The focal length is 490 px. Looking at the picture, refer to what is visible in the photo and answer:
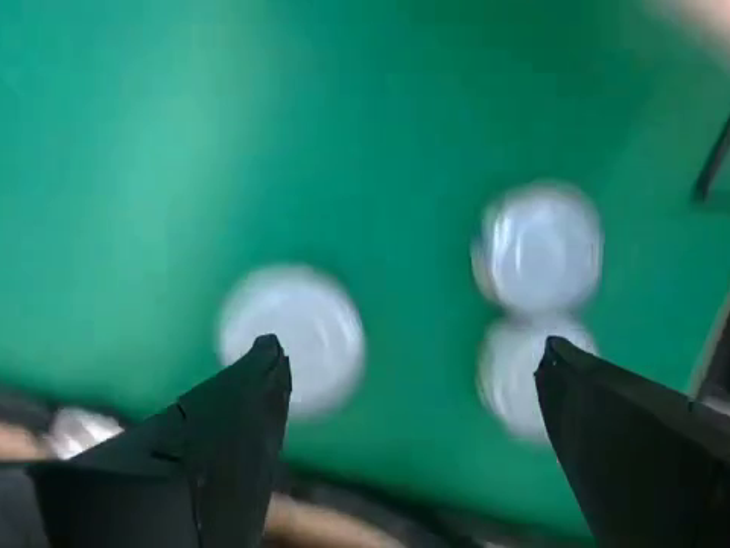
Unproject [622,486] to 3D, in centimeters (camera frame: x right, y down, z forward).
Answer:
(4.0, 3.3, 7.5)

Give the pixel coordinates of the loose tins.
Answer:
(289,335)

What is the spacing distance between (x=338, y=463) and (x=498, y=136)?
257 millimetres

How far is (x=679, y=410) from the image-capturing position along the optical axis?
0.070 m

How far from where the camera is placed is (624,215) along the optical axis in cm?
37.8

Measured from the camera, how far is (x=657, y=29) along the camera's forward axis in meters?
0.365

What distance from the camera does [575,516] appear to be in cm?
39.1

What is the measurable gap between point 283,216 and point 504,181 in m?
0.159

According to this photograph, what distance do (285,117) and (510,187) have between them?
0.543ft

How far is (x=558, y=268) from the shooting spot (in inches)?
12.52

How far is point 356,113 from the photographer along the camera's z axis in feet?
1.072

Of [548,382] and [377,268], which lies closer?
[548,382]

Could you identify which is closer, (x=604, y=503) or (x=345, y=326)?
(x=604, y=503)

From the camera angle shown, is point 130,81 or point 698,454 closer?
point 698,454

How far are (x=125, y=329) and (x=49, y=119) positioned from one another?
0.132 m

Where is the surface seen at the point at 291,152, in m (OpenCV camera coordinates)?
(-0.048, -0.079, 0.322)

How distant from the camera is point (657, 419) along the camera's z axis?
0.067m

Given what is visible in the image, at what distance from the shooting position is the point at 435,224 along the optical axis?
1.138 ft
